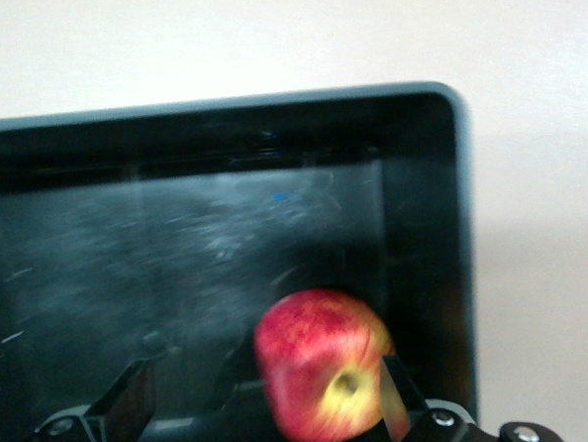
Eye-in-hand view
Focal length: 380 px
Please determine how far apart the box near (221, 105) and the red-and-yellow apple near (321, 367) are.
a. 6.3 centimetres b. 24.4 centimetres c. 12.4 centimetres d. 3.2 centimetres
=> c.
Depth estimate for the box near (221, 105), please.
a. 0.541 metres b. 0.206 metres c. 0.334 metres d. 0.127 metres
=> d.
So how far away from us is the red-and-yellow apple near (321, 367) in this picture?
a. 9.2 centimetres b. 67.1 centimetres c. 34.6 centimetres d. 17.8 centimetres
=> d.
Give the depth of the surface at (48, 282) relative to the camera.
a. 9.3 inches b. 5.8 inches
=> a.
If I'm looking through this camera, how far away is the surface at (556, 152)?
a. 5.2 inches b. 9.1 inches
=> b.
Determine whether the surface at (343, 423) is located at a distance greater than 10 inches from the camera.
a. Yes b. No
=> b.
